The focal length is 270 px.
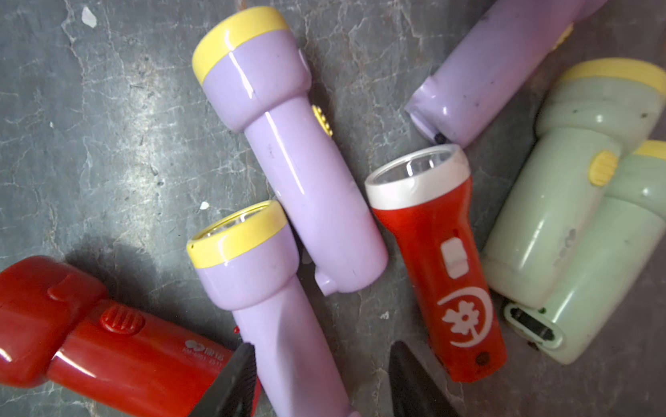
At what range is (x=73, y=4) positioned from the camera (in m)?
0.121

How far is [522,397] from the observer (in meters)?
0.197

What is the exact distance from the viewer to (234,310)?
11.6 centimetres

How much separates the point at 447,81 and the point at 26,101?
20.5cm

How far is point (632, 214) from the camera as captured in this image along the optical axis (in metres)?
0.154

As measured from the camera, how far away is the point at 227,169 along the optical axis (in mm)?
143

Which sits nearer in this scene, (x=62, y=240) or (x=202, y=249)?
(x=202, y=249)

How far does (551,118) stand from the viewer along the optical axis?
15.2cm

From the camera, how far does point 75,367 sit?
0.105 metres

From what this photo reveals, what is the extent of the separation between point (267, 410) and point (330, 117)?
166 mm

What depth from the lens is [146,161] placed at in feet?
0.441

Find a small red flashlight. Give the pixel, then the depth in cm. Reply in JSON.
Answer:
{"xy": [436, 257], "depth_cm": 13.2}

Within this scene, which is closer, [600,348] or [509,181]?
[509,181]

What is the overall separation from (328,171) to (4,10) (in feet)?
0.557

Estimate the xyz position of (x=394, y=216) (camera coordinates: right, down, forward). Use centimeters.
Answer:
(2.8, 0.3, 12.5)

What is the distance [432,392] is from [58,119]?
192 mm

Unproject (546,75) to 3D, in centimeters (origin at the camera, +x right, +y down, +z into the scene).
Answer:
(13.1, -7.6, 17.4)

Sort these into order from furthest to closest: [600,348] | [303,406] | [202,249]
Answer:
[600,348] > [303,406] > [202,249]
